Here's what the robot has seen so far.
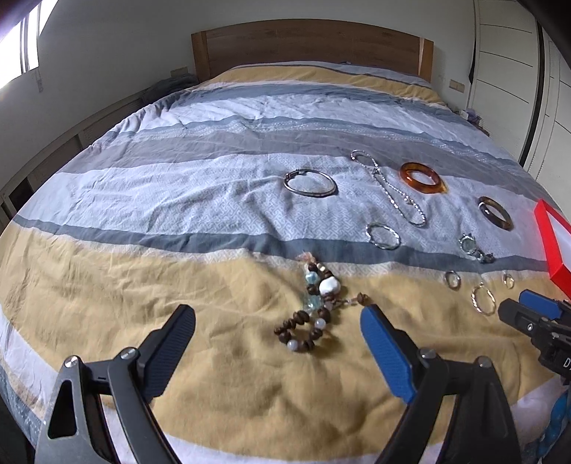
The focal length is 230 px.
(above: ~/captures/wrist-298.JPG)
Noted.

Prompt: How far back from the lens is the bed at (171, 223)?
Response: 24.2 centimetres

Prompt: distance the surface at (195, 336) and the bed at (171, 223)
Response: 14.5 centimetres

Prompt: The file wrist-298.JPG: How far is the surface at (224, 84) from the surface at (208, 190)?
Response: 114.8 centimetres

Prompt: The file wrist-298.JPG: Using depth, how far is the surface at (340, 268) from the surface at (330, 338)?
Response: 6.7 centimetres

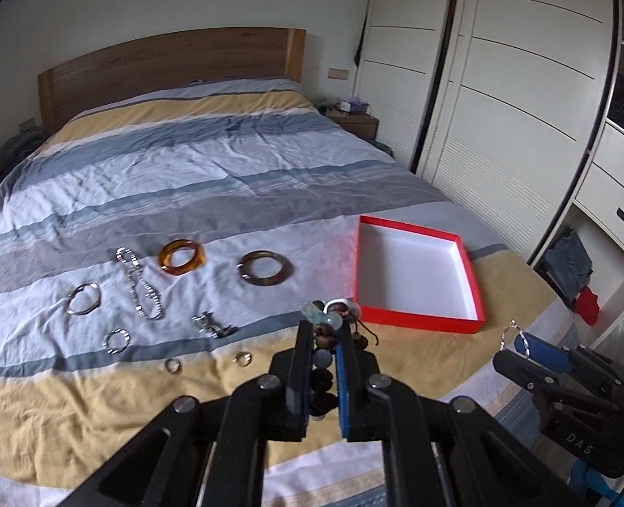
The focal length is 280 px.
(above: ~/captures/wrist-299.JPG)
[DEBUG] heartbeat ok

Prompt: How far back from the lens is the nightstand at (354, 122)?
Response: 170.0 centimetres

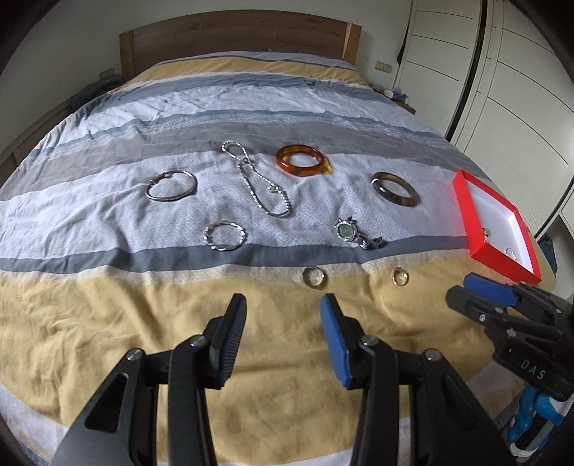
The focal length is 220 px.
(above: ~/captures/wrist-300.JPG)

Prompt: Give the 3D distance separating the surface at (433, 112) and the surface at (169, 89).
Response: 172.9 centimetres

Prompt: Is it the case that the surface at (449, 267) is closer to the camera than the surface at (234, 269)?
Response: no

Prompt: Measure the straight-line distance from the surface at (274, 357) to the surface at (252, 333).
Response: 2.5 centimetres

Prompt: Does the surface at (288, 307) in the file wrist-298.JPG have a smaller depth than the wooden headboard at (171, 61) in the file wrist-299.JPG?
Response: yes

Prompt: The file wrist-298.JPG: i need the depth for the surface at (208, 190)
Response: 27.5 centimetres

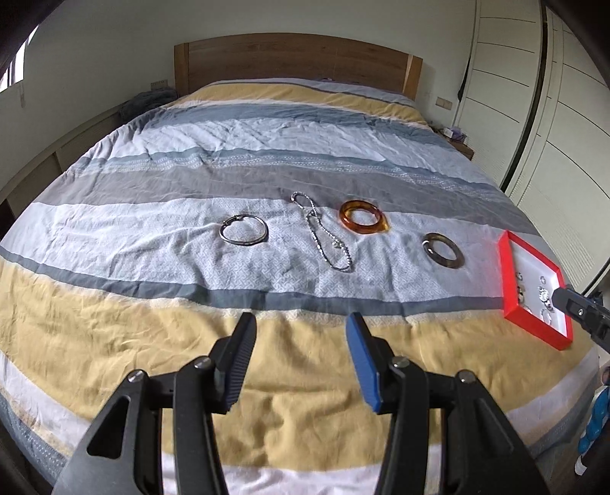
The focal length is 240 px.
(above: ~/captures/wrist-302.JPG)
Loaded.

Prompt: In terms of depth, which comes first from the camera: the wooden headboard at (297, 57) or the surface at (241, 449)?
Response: the surface at (241, 449)

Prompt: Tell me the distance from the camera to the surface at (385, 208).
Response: 40.3 centimetres

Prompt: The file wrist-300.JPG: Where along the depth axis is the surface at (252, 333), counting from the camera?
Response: 15.2 centimetres

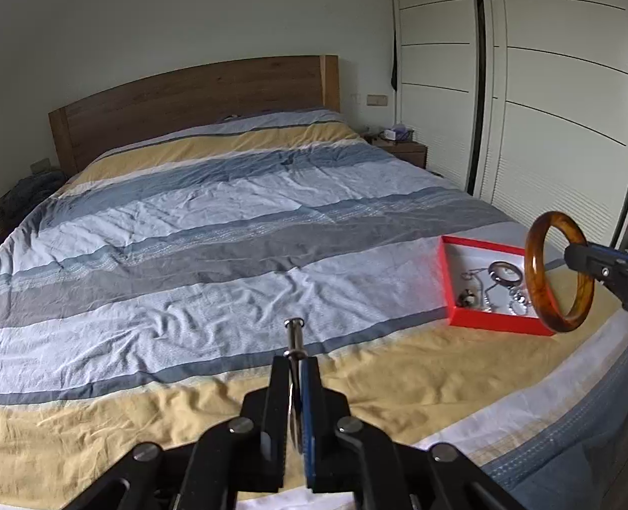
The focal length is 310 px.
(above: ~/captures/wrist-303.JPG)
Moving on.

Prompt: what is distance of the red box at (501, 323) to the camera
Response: 39.9 centimetres

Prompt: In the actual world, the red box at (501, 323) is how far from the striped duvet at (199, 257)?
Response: 55.8 centimetres

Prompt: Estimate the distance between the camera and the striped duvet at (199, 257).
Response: 59.0 centimetres

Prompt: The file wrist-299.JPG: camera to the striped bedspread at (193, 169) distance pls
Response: 68.5 centimetres

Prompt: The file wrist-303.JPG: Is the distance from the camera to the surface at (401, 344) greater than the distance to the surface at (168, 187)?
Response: no

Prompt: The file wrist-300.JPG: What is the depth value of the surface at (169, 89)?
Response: 66.9 centimetres

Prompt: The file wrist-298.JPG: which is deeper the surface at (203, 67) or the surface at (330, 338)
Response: the surface at (203, 67)

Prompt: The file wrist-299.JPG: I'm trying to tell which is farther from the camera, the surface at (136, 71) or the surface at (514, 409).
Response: the surface at (136, 71)

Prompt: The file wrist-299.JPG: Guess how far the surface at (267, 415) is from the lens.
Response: 6.5 centimetres

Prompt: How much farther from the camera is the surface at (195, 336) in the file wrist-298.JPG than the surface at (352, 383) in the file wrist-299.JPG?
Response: 7.4 centimetres

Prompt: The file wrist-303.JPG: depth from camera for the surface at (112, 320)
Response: 42.8 centimetres

